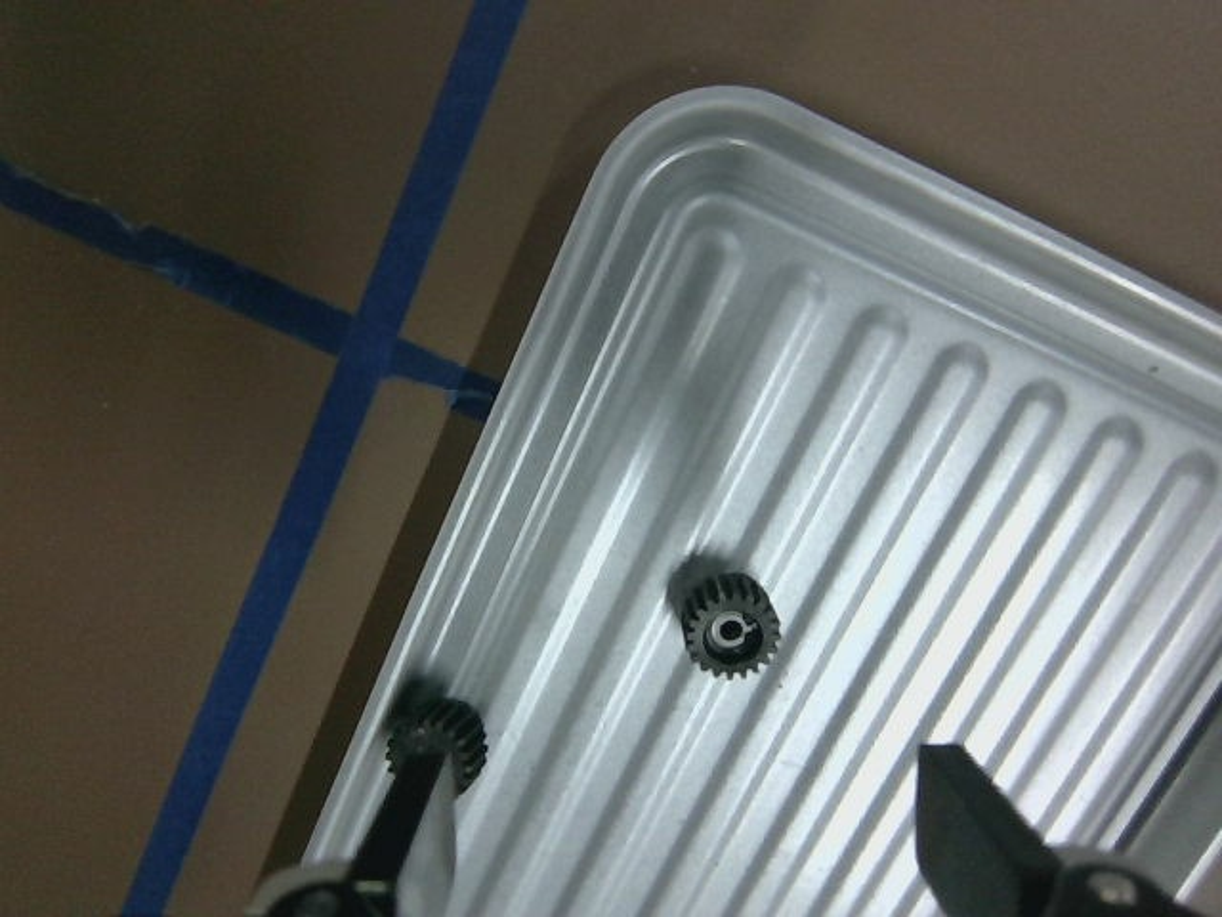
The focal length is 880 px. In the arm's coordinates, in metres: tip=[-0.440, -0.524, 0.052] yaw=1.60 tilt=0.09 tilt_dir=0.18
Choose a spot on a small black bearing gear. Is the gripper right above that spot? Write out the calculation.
Small black bearing gear: at (732, 625)
Spot straight below the gripper: (663, 668)
Error right in the picture ≈ 0.014 m
Error up in the picture ≈ 0.014 m
Picture right, in the arm's axes = (cos(yaw), sin(yaw)) = (cos(1.60), sin(1.60)) = (-0.029, 1.000)
Picture up, in the arm's axes = (-sin(yaw), cos(yaw)) = (-1.000, -0.029)
Move = error right × picture right + error up × picture up = 0.014 × (-0.029, 1.000) + 0.014 × (-1.000, -0.029) = (-0.014, 0.014) m
Goal = tip + move = (-0.440, -0.524) + (-0.014, 0.014) = (-0.454, -0.510) m
Distance to move = √((-0.014)² + 0.014²) = 0.01980 m
Lined up (within 0.02 m)? 0.01980 < 0.02, so yes
